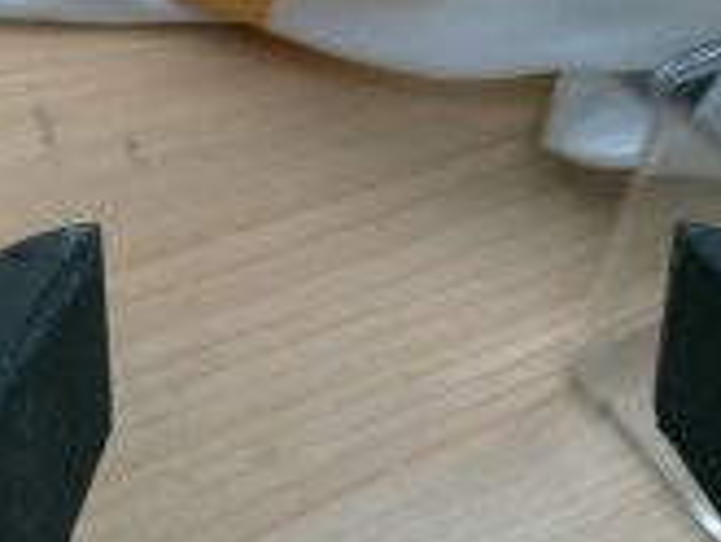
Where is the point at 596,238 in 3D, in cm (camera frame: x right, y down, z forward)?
(5.8, -0.8, 23.9)

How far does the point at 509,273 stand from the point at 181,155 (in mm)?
92

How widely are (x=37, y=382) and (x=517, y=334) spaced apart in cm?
15.4

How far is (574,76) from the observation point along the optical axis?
0.799 feet

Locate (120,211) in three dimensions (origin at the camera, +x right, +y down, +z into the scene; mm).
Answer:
(-62, -15, 238)

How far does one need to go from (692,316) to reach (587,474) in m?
0.105

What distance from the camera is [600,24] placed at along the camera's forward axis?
22.4cm

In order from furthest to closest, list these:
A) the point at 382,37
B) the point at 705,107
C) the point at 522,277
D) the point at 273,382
the point at 382,37 → the point at 522,277 → the point at 273,382 → the point at 705,107

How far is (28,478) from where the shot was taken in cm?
7.6

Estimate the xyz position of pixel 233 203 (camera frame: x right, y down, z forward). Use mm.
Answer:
(-33, -18, 242)

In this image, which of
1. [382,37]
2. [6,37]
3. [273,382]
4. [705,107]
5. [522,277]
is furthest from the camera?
[6,37]

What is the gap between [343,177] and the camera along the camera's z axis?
0.820ft

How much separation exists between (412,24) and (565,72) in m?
0.041

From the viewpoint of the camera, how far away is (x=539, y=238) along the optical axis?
0.783 ft

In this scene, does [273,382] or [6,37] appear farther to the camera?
[6,37]

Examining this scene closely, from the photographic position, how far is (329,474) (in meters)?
0.193

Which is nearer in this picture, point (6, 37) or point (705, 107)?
point (705, 107)

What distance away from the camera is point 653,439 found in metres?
0.200

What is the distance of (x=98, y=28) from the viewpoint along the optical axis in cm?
29.0

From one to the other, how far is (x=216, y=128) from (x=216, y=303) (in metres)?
0.063

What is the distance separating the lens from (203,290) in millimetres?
223

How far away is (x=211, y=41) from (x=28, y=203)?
0.082 m

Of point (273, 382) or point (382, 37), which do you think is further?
point (382, 37)
